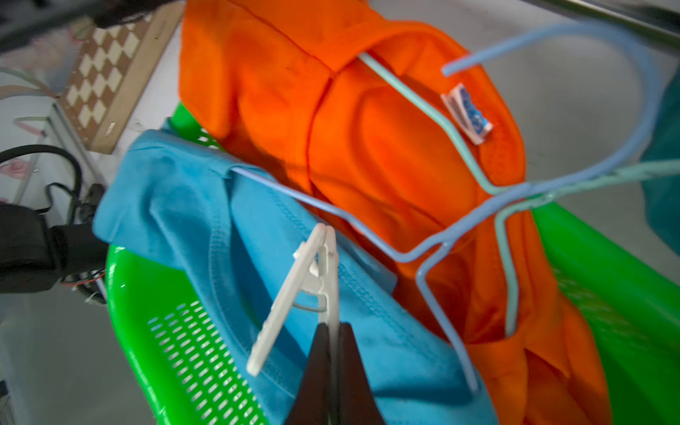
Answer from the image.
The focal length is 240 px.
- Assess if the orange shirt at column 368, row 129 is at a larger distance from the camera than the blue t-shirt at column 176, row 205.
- no
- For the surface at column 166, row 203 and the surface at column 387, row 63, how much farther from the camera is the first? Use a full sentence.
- The additional distance from the camera to the surface at column 166, row 203, beyond the surface at column 387, row 63, is 6.7 centimetres.
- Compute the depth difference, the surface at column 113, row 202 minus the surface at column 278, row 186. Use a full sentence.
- The extra depth of the surface at column 113, row 202 over the surface at column 278, row 186 is 4.1 centimetres.
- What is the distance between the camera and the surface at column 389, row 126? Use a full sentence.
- From the lens, the surface at column 389, row 126 is about 11.1 centimetres away.
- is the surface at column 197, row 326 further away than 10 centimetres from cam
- yes
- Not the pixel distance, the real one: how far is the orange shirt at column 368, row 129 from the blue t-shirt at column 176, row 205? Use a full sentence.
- The distance separating the orange shirt at column 368, row 129 and the blue t-shirt at column 176, row 205 is roughly 14.8 centimetres.
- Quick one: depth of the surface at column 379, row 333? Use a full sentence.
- The surface at column 379, row 333 has a depth from the camera of 12.3 centimetres.
